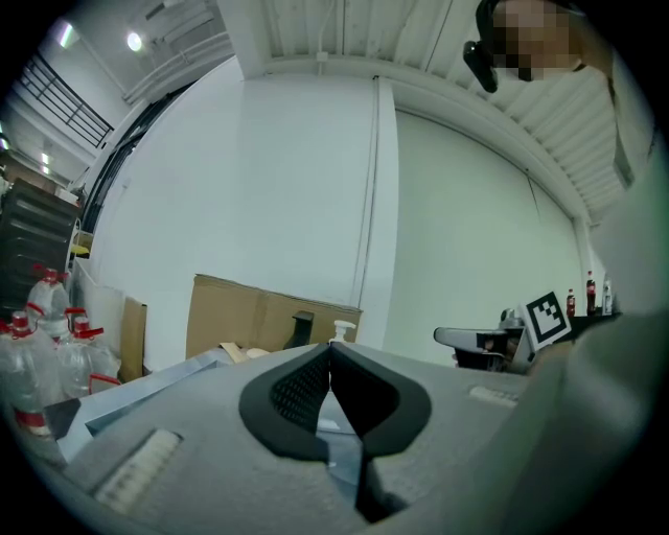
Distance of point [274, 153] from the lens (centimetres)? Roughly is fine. It's 61 centimetres away.
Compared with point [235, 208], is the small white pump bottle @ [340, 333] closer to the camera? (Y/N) Y
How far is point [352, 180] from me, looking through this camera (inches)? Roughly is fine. The camera is 23 inches from point [352, 180].
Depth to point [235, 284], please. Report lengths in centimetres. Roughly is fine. Roughly 48 centimetres.
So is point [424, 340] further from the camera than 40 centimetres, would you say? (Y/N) Y
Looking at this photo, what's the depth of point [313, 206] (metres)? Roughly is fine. Roughly 0.56 metres.
